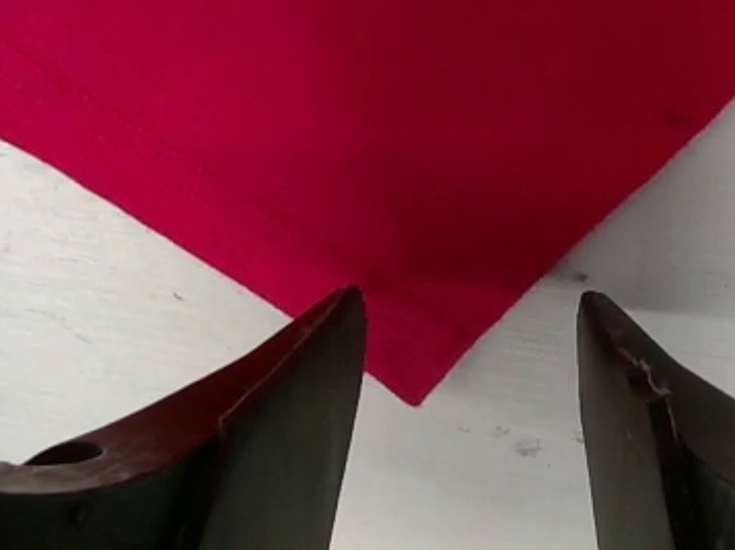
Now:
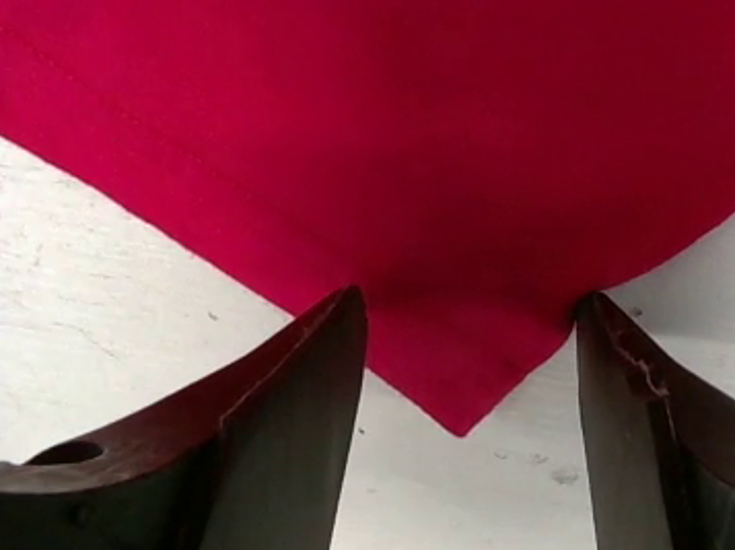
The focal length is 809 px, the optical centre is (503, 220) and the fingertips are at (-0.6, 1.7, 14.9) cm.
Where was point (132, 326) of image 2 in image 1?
[103, 310]
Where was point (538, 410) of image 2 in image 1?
[497, 381]
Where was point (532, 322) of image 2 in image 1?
[493, 296]
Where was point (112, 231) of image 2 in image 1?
[77, 215]
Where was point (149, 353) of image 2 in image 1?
[120, 337]
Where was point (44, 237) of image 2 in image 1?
[13, 224]
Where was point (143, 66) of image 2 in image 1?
[99, 50]
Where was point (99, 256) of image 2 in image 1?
[67, 240]
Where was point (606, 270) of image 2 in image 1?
[558, 242]
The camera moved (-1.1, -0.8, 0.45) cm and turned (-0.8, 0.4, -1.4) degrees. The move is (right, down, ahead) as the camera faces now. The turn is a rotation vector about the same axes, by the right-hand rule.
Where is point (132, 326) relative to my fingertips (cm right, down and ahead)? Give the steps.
Match in image 1: (103, 310)
Lens distortion: small
Corrected for the turn = (103, 310) rotated by (0.8, -0.4, 1.4) degrees = (95, 289)
Disparity in x = 95 - 132 = -37 px
Pixels from centre = 95 - 503 = -408 px
Depth = (focal length * move right - pixels from centre * move ahead) / disparity = (809 * (-1.1) - (-408) * 0.45) / (-37) = (-889.9 - (-183.6)) / (-37) = -706.3 / (-37) = 19.1 cm
Right of the camera = (x - centre x) * depth / focal length = (132 - 503) * 19.1 / 809 = -8.8 cm
Down from the camera = (y - centre y) * depth / focal length = (326 - 220) * 19.1 / 809 = 2.5 cm
From the fingertips = (right, down, depth) - fingertips = (-8.8, 2.5, 19.1) - (-0.6, 1.7, 14.9) = (-8.2, 0.8, 4.2) cm
Would the fingertips close on that exact spot? no
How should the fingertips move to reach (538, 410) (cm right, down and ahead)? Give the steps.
Match in image 1: (497, 381)
Lens distortion: small
Corrected for the turn = (497, 381) rotated by (0.8, -0.4, 1.4) degrees = (488, 369)
Disparity in x = 488 - 538 = -50 px
Pixels from centre = 488 - 503 = -15 px
Depth = (focal length * move right - pixels from centre * move ahead) / disparity = (809 * (-1.1) - (-15) * 0.45) / (-50) = (-889.9 - (-6.75)) / (-50) = -883.15 / (-50) = 17.7 cm
Right of the camera = (x - centre x) * depth / focal length = (538 - 503) * 17.7 / 809 = 0.8 cm
Down from the camera = (y - centre y) * depth / focal length = (410 - 220) * 17.7 / 809 = 4.2 cm
From the fingertips = (right, down, depth) - fingertips = (0.8, 4.2, 17.7) - (-0.6, 1.7, 14.9) = (1.4, 2.5, 2.8) cm
Would the fingertips close on that exact spot? no
